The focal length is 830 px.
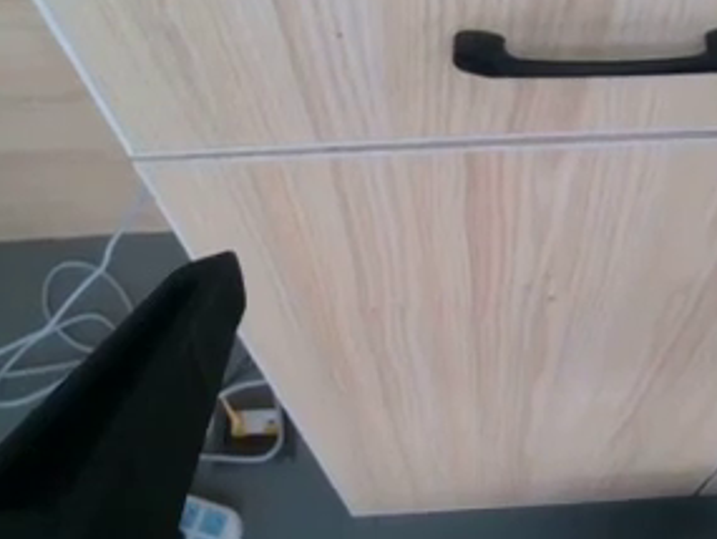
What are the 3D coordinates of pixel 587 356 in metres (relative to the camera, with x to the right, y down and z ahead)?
(0.172, 0.065, 0.617)

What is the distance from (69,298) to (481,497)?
640mm

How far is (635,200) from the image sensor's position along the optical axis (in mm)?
441

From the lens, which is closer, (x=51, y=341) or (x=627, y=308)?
(x=627, y=308)

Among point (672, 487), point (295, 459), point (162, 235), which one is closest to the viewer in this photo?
point (672, 487)

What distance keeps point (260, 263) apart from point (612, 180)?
206 mm

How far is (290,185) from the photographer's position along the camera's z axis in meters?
0.437

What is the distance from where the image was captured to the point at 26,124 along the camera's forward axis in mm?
1097

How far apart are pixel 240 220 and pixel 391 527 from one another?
0.685 meters

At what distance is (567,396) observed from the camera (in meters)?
0.691

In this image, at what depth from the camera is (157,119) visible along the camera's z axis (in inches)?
15.60

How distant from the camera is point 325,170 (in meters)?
0.425

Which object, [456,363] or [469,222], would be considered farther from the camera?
[456,363]

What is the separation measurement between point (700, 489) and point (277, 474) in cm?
52.9

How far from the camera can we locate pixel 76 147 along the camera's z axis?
3.687ft

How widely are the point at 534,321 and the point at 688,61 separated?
0.262 metres

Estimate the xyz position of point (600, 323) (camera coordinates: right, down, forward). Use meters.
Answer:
(0.167, 0.037, 0.569)

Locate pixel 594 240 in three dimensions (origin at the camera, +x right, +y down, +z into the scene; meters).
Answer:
(0.136, -0.017, 0.476)

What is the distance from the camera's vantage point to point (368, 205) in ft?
1.482

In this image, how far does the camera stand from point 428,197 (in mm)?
444

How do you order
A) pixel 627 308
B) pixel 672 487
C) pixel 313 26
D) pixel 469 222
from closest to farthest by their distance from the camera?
pixel 313 26 → pixel 469 222 → pixel 627 308 → pixel 672 487

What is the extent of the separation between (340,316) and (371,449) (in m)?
0.271

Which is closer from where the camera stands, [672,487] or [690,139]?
[690,139]
